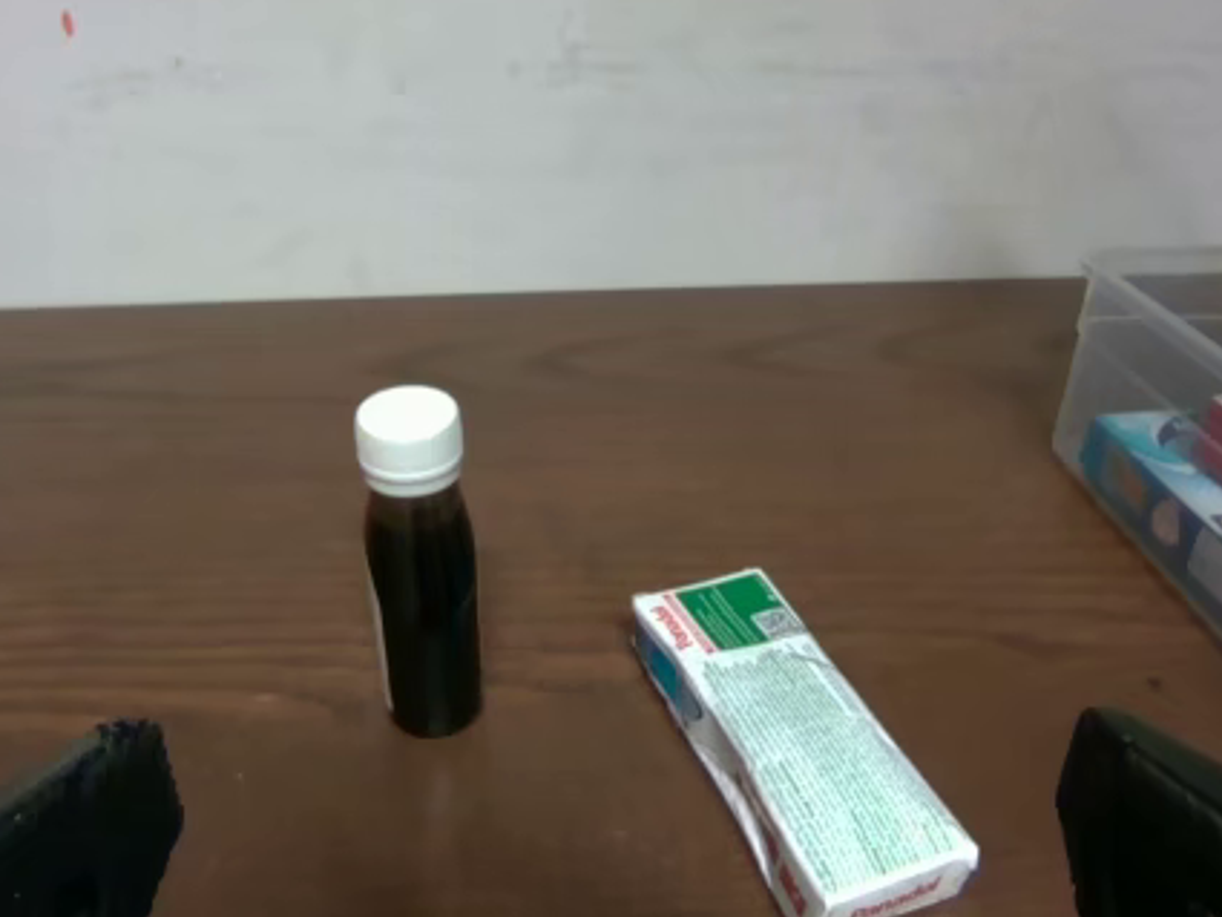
What's the minimum gripper opening that fits around the small dark bottle? No need to be exact. Reply in plain English.
Answer: To fit around the small dark bottle, the fingers should spread 3 centimeters.
Camera distance of the small dark bottle? No need to be exact. Reply in plain English.
Answer: The estimated depth of the small dark bottle from the camera is 26 centimeters.
distance from camera to the box seen at (866, 855)? No need to be exact. Reply in plain English.
Answer: The picture puts the box seen at (866, 855) at a depth of 24 centimeters.
